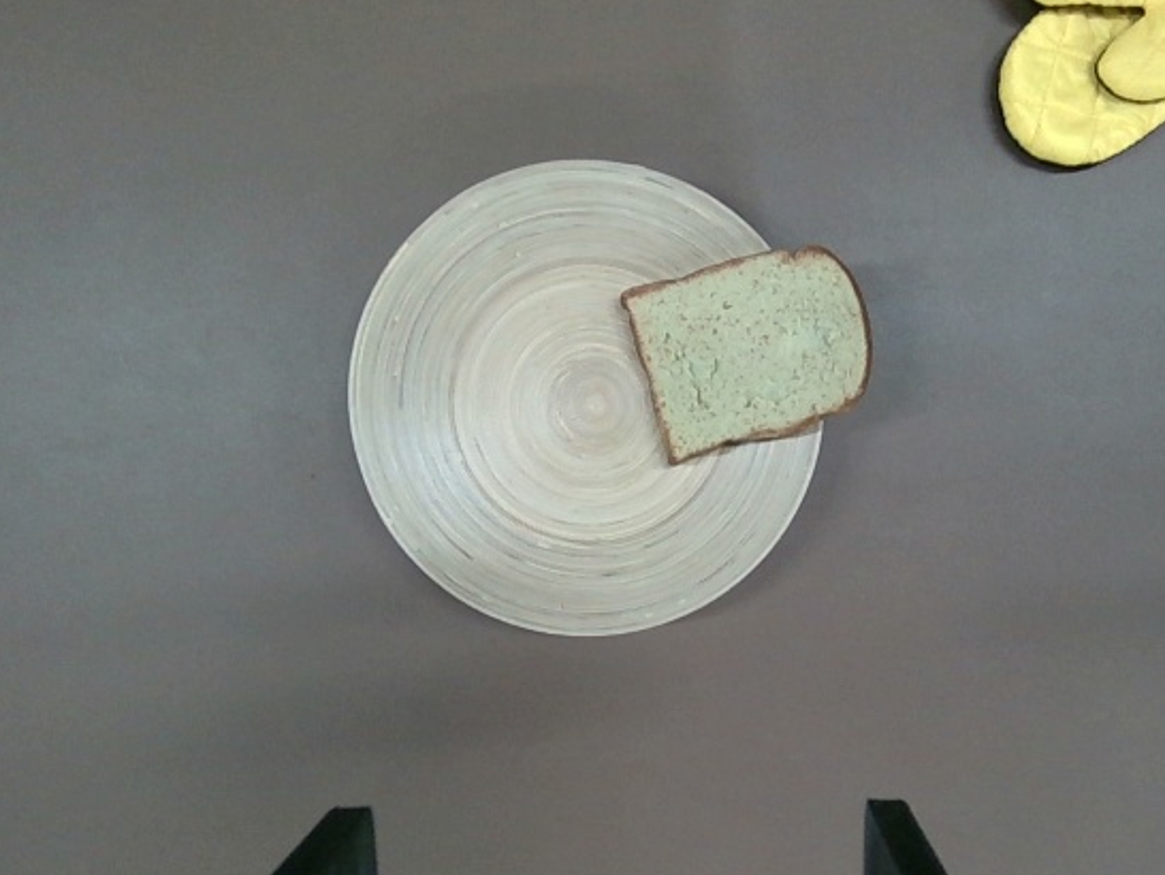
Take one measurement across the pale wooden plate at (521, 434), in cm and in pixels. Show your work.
Actual size ~ 30.2 cm
Opposite edges: (508, 174), (641, 628)
Apparent size = sqrt((641 - 508)**2 + (628 - 174)**2) = 473 px
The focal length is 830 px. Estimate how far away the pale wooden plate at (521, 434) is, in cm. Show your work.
Depth = focal length * actual size / apparent size = 830 * 30.2 / 473 = 53.0 cm
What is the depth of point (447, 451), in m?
0.552
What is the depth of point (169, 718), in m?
0.592
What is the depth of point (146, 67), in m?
0.540
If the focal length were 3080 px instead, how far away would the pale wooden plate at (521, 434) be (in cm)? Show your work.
Depth = focal length * actual size / apparent size = 3080 * 30.2 / 473 = 196.7 cm
